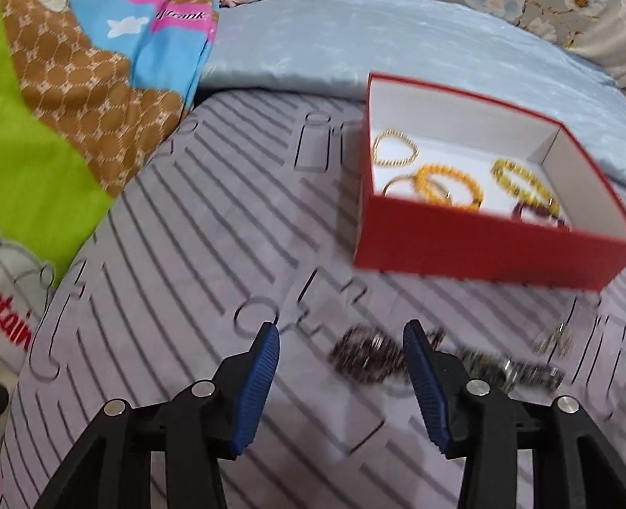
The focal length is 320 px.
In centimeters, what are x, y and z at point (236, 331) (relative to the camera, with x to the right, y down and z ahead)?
(-4.4, 4.4, 17.3)

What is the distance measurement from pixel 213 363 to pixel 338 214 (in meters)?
0.136

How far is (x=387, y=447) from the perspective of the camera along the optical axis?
0.137m

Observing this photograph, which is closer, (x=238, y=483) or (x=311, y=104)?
(x=238, y=483)

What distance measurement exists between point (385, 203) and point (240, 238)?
106 mm

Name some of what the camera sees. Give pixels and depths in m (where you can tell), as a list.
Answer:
- striped purple sheet (216, 230): 0.216 m
- dark beaded bracelet (364, 352)
- metal watch (513, 369): 0.148 m
- red box (488, 240): 0.162 m

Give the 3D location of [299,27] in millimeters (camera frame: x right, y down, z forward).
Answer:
(-31, -387, 441)

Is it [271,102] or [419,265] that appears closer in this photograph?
[419,265]

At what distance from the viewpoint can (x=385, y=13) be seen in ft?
1.957

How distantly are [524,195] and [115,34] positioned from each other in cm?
51.0

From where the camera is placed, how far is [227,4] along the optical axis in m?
0.584

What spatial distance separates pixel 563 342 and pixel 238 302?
224 mm

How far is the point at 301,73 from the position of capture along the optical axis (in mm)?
320

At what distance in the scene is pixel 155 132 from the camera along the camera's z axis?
0.991 ft

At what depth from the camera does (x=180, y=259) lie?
0.200 meters

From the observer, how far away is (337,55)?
354 millimetres

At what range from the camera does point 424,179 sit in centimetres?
25.0

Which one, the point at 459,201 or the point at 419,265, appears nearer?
the point at 419,265
